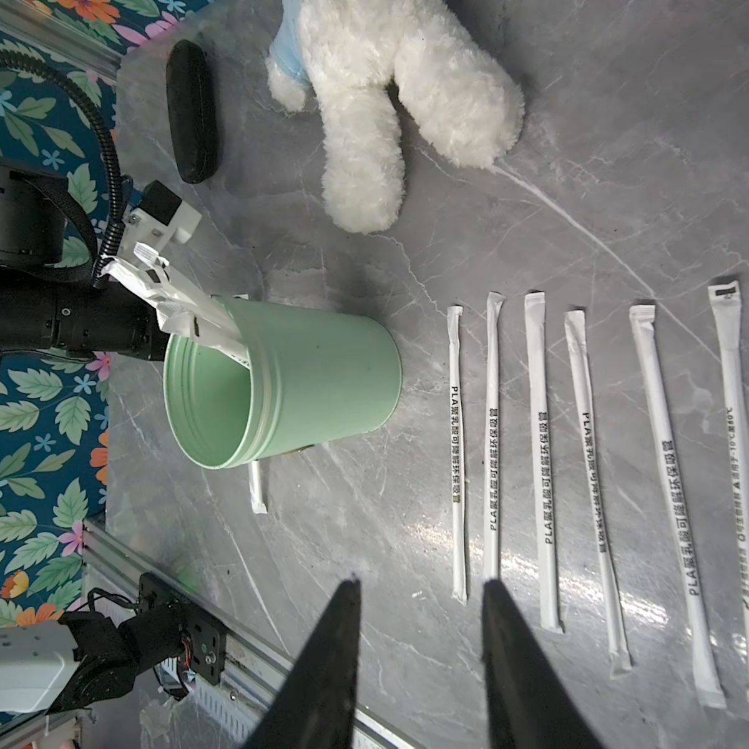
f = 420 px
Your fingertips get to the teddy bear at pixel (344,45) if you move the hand 48 millimetres to the left, 144 millimetres up and 299 millimetres forward.
